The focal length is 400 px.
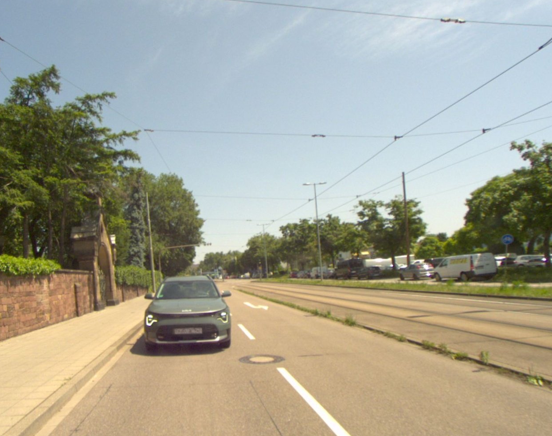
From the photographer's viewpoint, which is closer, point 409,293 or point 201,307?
point 201,307

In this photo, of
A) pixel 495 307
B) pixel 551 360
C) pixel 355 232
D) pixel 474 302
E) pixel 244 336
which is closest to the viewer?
pixel 551 360

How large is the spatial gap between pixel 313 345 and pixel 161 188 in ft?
164

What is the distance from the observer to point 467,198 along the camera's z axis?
7170 centimetres

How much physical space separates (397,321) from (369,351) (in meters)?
4.62

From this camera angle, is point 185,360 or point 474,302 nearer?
point 185,360

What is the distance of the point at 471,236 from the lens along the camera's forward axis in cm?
6423

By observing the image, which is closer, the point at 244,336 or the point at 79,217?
the point at 244,336

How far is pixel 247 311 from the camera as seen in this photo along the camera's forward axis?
17851 millimetres

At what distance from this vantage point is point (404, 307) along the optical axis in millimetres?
16305

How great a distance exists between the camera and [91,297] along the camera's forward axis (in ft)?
56.6

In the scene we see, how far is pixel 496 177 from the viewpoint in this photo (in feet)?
219

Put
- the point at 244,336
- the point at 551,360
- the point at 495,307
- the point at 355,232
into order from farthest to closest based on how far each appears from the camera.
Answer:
the point at 355,232
the point at 495,307
the point at 244,336
the point at 551,360

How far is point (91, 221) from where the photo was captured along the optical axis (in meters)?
19.8

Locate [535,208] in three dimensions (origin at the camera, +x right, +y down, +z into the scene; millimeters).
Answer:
(16782, -294, 31472)

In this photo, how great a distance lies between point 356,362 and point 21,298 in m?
9.04

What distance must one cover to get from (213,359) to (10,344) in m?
5.77

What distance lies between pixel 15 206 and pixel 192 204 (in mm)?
45349

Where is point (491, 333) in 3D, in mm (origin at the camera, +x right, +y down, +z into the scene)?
(4672, 2666, 9902)

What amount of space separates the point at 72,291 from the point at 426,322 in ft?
40.8

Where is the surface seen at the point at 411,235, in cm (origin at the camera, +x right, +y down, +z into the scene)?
(1436, 232, 4894)

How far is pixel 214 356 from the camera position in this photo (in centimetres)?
794

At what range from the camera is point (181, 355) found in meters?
7.97
